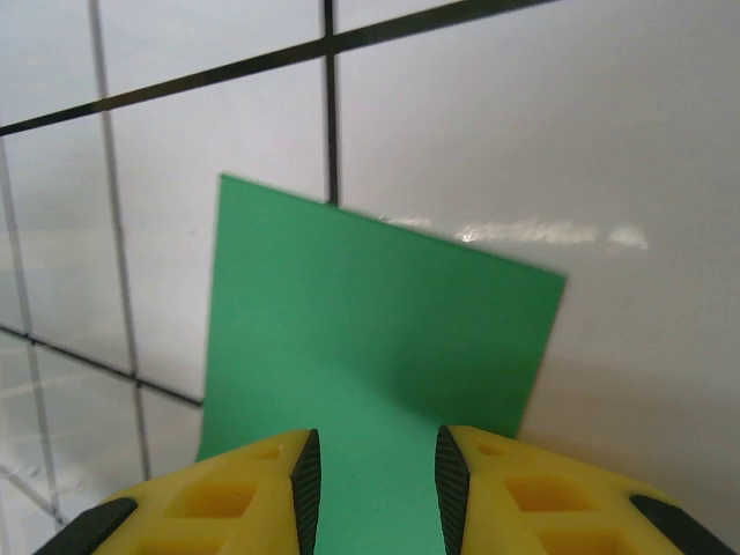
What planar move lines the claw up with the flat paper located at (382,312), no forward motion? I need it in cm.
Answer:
0.1cm right, then 2.0cm up
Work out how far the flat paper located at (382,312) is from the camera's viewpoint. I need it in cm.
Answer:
approximately 10.4cm
